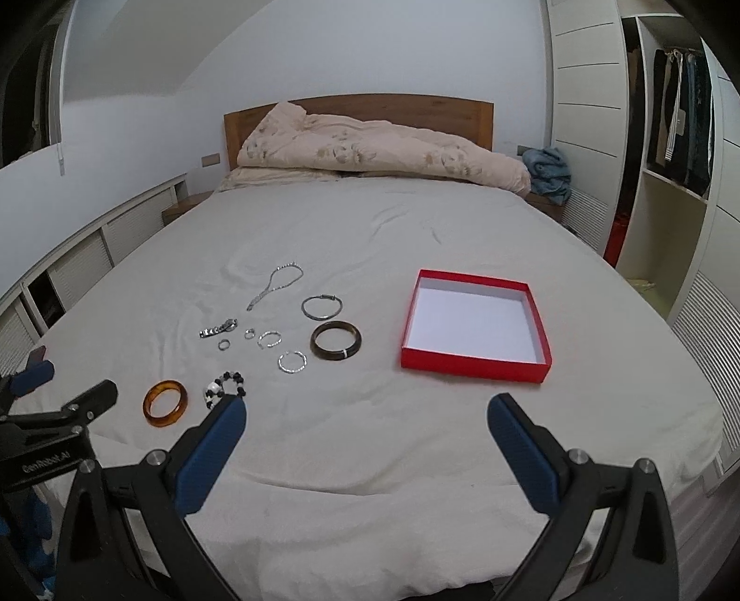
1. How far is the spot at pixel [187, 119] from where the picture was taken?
153.1 centimeters
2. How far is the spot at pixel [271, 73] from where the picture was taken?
140.7 centimeters
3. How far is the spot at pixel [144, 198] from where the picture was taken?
137.8 centimeters
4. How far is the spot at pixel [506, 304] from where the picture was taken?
47.0 centimeters
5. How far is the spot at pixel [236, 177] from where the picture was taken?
145.2 centimeters
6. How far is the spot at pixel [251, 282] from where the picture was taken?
56.2 centimeters
